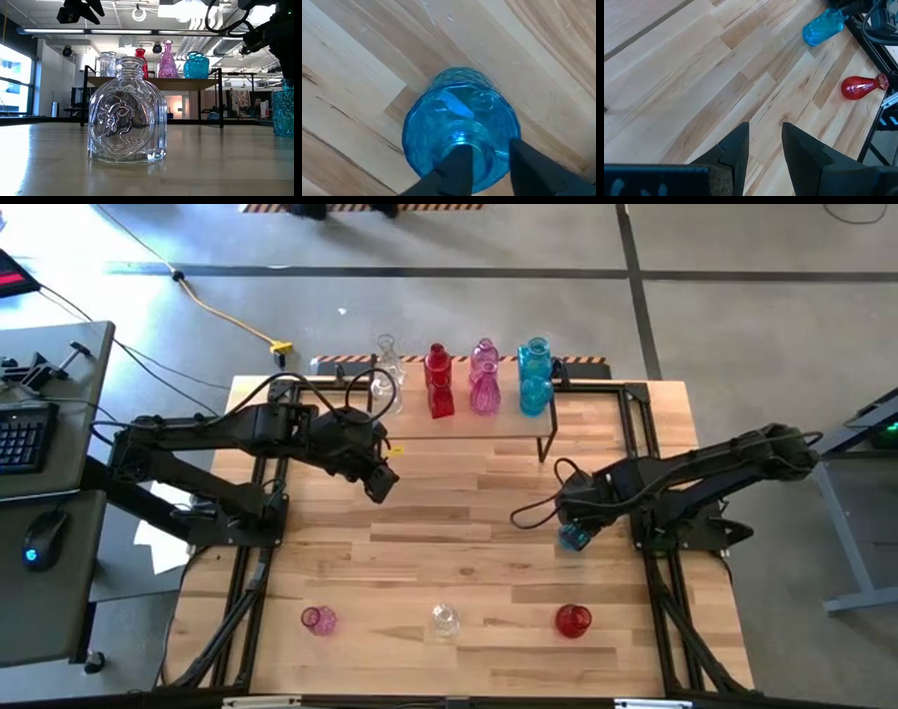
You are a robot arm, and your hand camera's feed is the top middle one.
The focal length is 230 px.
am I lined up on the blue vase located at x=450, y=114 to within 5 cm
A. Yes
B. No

A

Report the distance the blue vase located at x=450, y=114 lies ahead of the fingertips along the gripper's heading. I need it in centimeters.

1.1 cm

